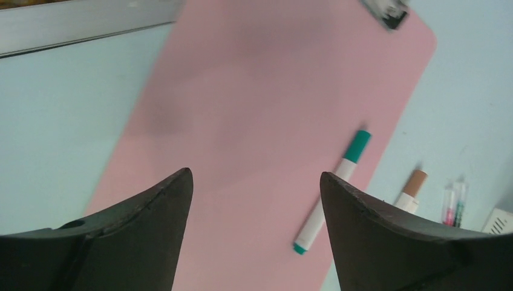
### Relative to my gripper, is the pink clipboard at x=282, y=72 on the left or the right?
right

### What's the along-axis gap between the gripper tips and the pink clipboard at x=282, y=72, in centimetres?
8.3 cm

